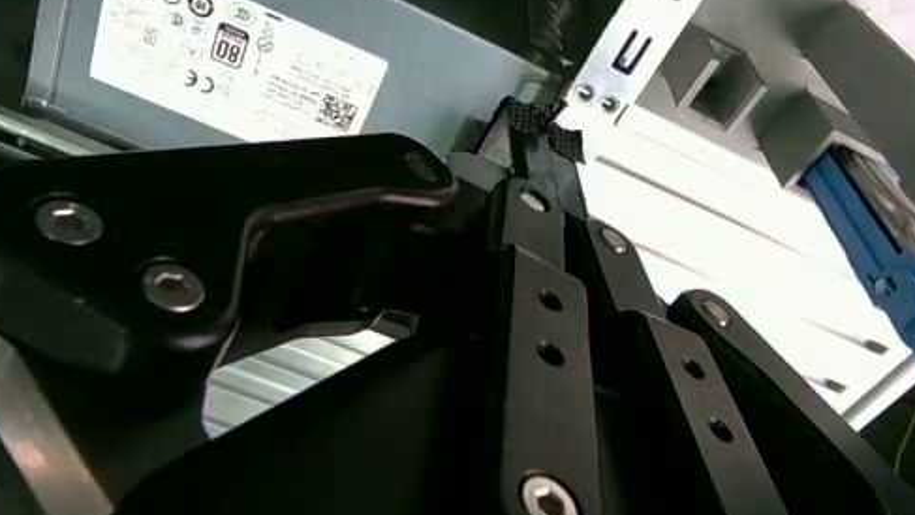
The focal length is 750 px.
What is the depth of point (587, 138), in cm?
20.0
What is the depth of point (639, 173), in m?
0.405
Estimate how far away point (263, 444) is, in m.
0.067
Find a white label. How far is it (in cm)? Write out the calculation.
Location: (186, 46)
Edges: (101, 8), (363, 123)
Size in pixels = sqrt((363 - 101)^2 + (123 - 8)^2) = 286 px
Real size: about 7.7 cm
Distance from the camera = focal length * real size / size in pixels = 750 * 7.7 / 286 = 20.2 cm
